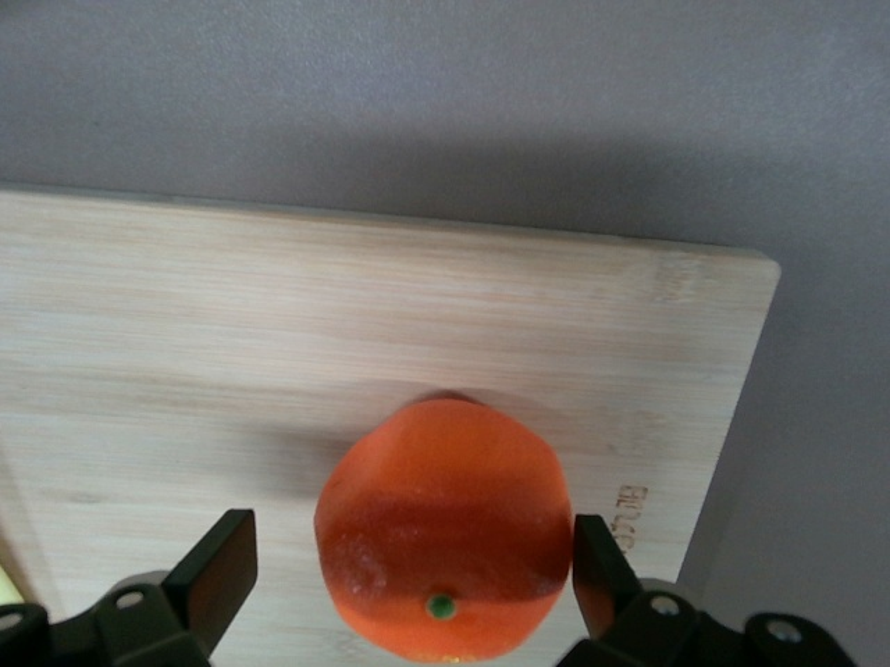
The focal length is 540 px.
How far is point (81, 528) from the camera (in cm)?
19.8
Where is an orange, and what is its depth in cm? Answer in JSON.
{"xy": [442, 545], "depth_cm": 13.2}
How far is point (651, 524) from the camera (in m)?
0.198
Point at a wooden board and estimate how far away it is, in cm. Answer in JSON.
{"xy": [278, 348], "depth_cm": 17.0}
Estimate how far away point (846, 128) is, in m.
0.159
